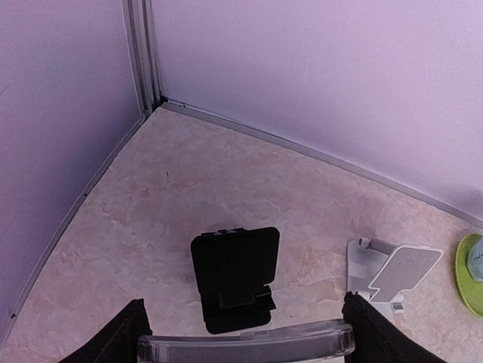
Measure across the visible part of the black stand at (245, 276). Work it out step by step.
True size ≈ 6.8 cm
Edge pixels: (197, 285), (275, 272)
Size in the image = √((275 - 197)² + (285 - 272)²) = 79 px
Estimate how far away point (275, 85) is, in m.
0.369
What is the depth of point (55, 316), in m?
0.232
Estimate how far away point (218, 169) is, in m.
0.374
